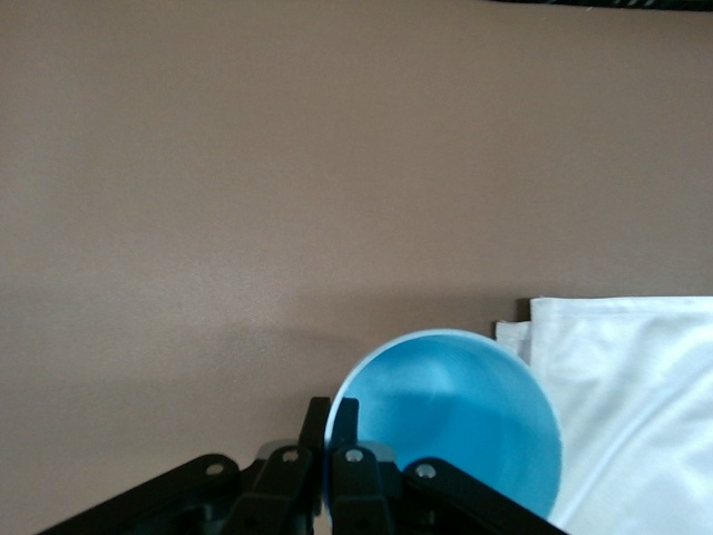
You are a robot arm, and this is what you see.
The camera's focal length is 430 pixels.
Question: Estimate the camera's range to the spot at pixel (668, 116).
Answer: ~27.2 centimetres.

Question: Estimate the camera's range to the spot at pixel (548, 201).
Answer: ~26.4 centimetres.

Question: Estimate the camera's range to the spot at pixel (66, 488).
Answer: ~24.2 centimetres.

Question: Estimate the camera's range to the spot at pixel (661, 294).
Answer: ~26.0 centimetres.

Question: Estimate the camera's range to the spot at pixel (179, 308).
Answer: ~25.3 centimetres.

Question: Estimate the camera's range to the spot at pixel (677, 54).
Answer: ~27.6 centimetres.

